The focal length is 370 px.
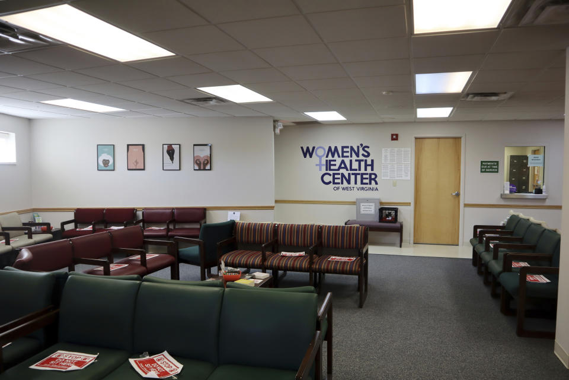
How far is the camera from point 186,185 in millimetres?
7559

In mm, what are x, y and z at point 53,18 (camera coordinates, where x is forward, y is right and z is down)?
(2637, -1661, -1227)

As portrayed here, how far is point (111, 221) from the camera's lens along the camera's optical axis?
7.42 meters

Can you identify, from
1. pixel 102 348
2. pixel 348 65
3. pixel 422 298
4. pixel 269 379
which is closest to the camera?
pixel 269 379

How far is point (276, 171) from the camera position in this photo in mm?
8961

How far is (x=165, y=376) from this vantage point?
2139 mm

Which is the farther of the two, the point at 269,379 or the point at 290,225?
the point at 290,225

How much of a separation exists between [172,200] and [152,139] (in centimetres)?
132

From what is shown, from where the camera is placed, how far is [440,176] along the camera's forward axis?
800 centimetres

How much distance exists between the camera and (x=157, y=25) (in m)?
2.66

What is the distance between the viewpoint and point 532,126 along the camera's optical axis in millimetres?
7512

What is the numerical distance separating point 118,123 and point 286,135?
3675 millimetres

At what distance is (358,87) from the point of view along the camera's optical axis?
15.0 feet

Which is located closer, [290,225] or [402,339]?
[402,339]

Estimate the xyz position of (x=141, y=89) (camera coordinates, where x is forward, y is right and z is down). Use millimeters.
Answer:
(4793, -1868, -1311)

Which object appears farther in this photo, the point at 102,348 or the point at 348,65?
the point at 348,65

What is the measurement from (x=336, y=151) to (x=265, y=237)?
379 cm

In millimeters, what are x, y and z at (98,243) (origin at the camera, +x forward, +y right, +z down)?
(4852, -2462, 708)

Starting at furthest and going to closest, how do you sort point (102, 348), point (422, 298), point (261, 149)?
point (261, 149) > point (422, 298) > point (102, 348)

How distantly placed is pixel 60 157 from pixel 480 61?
7.76 metres

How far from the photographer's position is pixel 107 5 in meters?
2.34

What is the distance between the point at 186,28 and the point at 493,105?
4.96 metres

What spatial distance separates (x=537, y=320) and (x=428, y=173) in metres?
4.48
